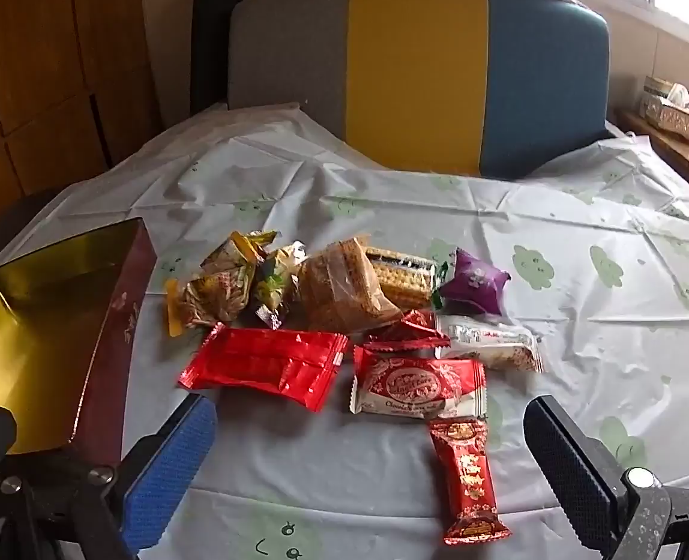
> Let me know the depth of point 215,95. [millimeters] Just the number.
1076
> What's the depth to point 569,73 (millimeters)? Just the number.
747
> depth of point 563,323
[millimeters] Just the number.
280
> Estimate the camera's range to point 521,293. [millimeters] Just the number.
312
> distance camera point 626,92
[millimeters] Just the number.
926
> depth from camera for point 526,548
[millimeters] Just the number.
148
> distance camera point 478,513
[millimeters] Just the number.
157
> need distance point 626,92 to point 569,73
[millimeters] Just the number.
475
